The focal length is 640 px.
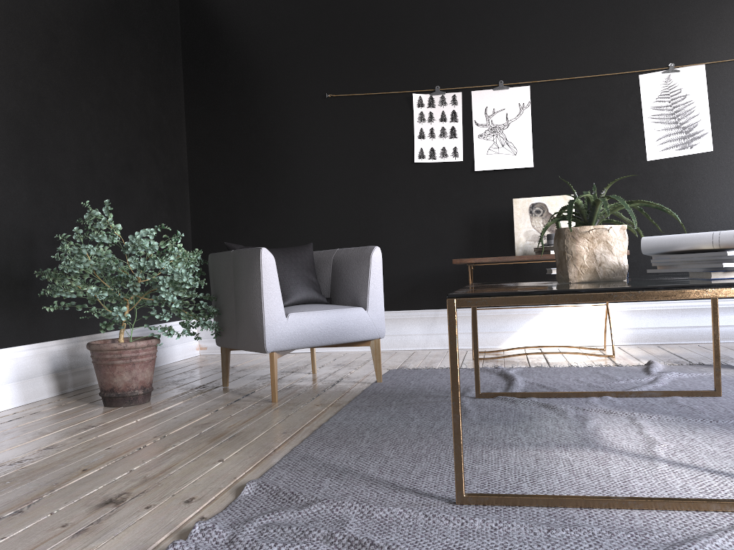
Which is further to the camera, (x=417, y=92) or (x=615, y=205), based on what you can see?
(x=417, y=92)

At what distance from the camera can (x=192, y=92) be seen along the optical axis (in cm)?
559

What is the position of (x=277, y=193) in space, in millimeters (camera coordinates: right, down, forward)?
(-773, -814, 5460)

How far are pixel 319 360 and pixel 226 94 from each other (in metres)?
2.49

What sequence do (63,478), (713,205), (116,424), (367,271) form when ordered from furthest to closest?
(713,205), (367,271), (116,424), (63,478)

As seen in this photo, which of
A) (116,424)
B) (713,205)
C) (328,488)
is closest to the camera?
(328,488)

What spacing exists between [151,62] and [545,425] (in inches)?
168

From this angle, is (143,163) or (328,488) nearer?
(328,488)

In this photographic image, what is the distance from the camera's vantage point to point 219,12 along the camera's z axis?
552 centimetres

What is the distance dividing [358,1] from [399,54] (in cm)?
58

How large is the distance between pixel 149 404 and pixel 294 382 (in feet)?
2.86

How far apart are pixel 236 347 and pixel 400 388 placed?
93 centimetres

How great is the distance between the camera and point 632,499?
1596 mm

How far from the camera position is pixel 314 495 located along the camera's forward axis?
1.76 meters

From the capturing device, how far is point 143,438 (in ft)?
8.58

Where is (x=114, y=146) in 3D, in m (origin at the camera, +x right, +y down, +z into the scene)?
(-1.81, -1.01, 4.55)

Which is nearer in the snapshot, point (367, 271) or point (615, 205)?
point (615, 205)

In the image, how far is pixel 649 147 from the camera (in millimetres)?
4843

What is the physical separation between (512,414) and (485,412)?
0.12 m

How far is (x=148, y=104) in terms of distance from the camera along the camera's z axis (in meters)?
5.02

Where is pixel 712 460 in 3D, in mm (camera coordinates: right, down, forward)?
(1063, 532, 1958)

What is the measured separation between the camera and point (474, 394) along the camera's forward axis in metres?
3.18

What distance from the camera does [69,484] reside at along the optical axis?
2057 millimetres
